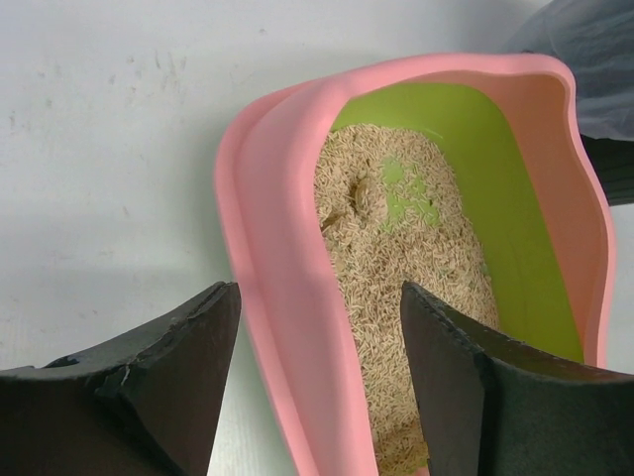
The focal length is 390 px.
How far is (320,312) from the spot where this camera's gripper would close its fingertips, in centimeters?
4.5

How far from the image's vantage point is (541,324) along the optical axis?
1.188 feet

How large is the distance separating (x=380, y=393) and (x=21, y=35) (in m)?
0.386

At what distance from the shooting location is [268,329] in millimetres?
234

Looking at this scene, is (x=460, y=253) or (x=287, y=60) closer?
(x=287, y=60)

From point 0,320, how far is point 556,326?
1.433 ft

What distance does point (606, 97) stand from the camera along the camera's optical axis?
298mm

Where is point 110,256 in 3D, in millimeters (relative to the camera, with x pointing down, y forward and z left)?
(11, 283, 152)

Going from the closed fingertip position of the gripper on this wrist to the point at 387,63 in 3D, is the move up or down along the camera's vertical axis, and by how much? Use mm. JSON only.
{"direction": "up", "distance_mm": 121}

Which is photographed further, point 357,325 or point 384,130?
point 384,130

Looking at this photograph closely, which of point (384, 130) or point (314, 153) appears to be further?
point (384, 130)

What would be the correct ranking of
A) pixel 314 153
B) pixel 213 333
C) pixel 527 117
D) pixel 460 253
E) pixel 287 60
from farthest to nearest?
1. pixel 460 253
2. pixel 287 60
3. pixel 527 117
4. pixel 314 153
5. pixel 213 333

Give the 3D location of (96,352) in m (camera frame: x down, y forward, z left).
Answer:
(0.023, 0.080, 0.046)

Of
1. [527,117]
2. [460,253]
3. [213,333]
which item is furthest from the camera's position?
[460,253]

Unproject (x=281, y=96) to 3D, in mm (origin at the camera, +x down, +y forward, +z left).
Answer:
(-99, 264, 24)

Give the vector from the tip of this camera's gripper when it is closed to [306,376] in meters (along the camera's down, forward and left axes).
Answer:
(0.056, 0.064, 0.006)

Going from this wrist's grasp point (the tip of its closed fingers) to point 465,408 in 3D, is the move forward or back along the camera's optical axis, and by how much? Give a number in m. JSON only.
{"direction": "back", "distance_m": 0.068}

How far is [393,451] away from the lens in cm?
33.2

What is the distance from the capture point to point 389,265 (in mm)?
353

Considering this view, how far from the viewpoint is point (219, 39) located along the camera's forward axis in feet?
1.094

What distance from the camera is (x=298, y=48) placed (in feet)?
1.188

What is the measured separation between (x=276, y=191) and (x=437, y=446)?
0.137 metres

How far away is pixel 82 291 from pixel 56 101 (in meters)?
0.140

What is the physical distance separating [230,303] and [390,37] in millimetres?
373

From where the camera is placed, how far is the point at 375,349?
315 millimetres

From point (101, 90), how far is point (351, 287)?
0.247 meters

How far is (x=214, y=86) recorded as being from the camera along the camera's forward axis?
32.7 cm
